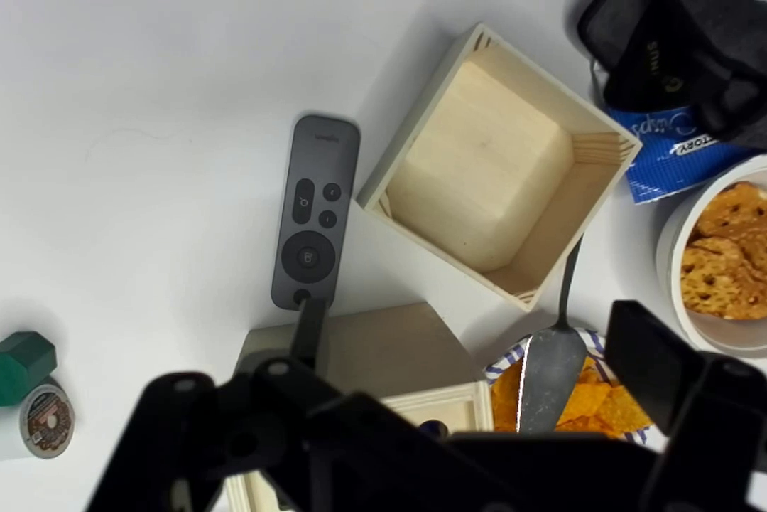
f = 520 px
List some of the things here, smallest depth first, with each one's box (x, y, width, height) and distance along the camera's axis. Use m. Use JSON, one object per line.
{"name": "square wooden box", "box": [225, 303, 268, 209], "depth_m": 0.306}
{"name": "gray remote control", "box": [271, 115, 89, 195], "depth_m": 0.366}
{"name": "blue snack bag", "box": [607, 107, 152, 97], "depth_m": 0.368}
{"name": "black spatula", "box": [517, 240, 70, 194], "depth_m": 0.381}
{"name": "square wooden box", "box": [357, 24, 284, 287], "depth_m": 0.385}
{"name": "orange chip", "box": [490, 361, 31, 71], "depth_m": 0.395}
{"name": "orange chip", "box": [557, 383, 54, 41], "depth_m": 0.403}

